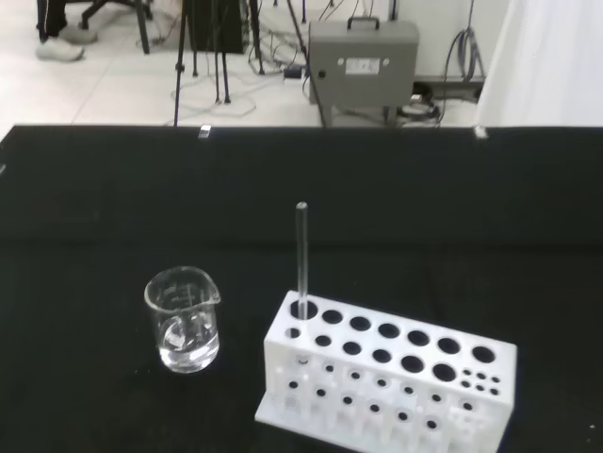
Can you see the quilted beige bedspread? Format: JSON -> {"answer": false}
Report the depth value at the point at (x=25, y=328). Measure in feet. No need to be exact. Format: JSON -> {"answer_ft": 2}
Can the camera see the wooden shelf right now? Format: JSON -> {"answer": false}
Need to know the nearer one: the point at (x=13, y=59) or the white test tube rack at pixel (x=396, y=372). Format: JSON -> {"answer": "white test tube rack at pixel (x=396, y=372)"}
